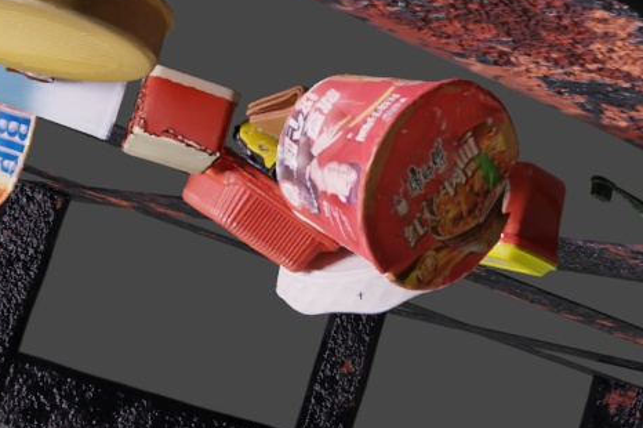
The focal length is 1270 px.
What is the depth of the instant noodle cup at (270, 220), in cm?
128.9
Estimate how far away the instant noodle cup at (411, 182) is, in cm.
83.7
